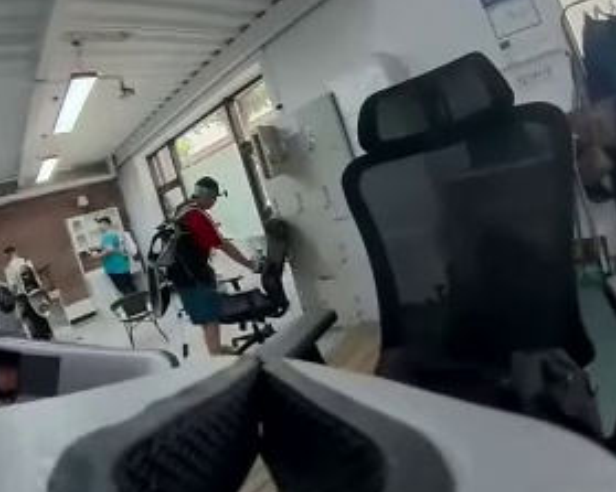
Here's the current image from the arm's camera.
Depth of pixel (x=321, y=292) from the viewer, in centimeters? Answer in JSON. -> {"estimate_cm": 286.1}
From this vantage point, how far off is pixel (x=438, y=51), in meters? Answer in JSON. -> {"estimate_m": 2.027}
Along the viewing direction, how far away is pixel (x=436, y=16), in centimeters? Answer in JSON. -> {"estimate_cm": 193.3}
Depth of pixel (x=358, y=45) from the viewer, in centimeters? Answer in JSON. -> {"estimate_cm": 232.6}
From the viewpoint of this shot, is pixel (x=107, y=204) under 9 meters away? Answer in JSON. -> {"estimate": true}
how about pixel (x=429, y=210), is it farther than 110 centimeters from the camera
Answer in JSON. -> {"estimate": false}
